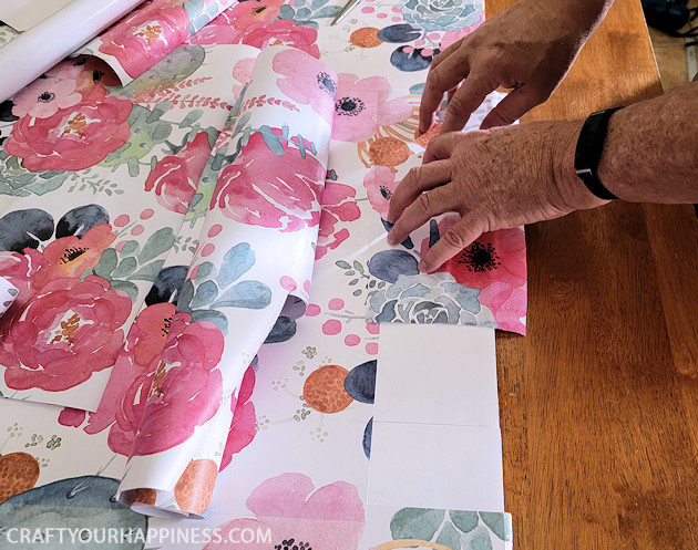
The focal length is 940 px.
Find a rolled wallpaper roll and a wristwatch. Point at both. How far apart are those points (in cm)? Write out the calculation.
Rolled wallpaper roll: at (235, 282), depth ≈ 82.9 cm
Wristwatch: at (593, 152), depth ≈ 78.9 cm
Difference in the image plane ≈ 32.5 cm
Depth difference = 82.9 - 78.9 = 4.0 cm
Total distance = sqrt(difference in the image plane^2 + depth difference^2) = sqrt(32.5^2 + 4.0^2) = 32.7 cm
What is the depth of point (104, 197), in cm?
96.9
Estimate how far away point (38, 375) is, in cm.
83.4
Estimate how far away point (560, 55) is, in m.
0.94
